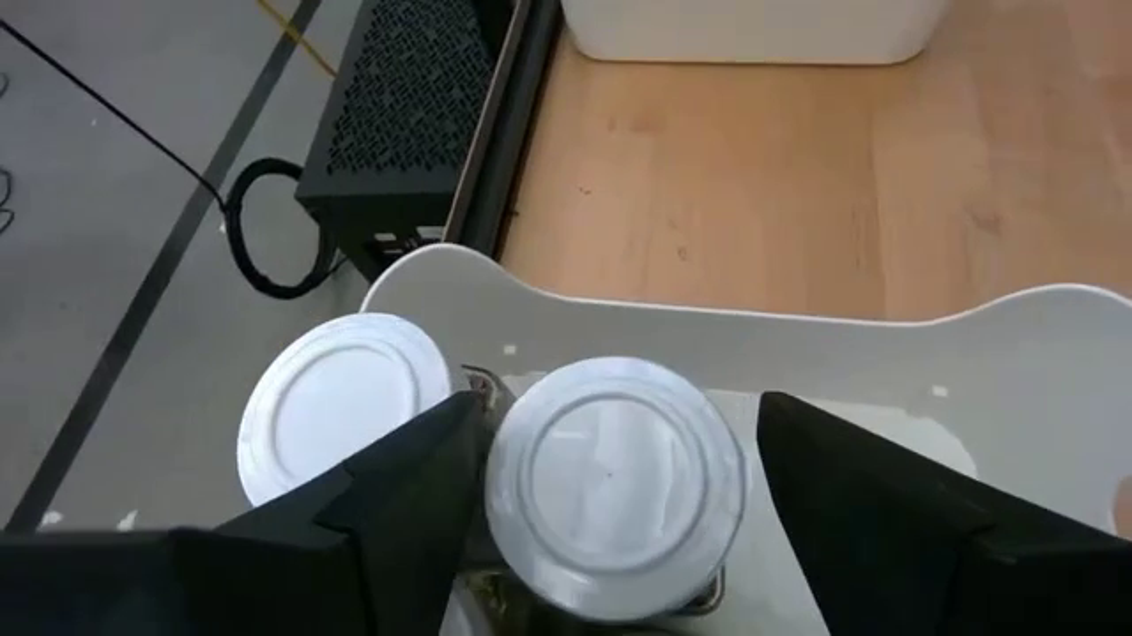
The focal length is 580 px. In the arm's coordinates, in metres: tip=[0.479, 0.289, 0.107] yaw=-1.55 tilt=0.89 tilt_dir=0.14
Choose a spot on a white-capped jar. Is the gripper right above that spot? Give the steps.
White-capped jar: at (614, 463)
Spot straight below the gripper: (623, 423)
Gap right in the picture ≈ 0.000 m
Gap up in the picture ≈ -0.013 m
Picture right, in the arm's axes = (cos(yaw), sin(yaw)) = (cos(-1.55), sin(-1.55)) = (0.021, -1.000)
Picture up, in the arm's axes = (-sin(yaw), cos(yaw)) = (1.000, 0.021)
Move = gap right · picture right + gap up · picture up = 0.000 · (0.021, -1.000) + (-0.013) · (1.000, 0.021) = (-0.013, 0.000) m
Goal = tip + move = (0.479, 0.289) + (-0.013, 0.000) = (0.466, 0.289) m
Distance to move = √((-0.013)² + 0.000²) = 0.013 m
Lined up (within 0.02 m)? 0.013 < 0.02, so yes
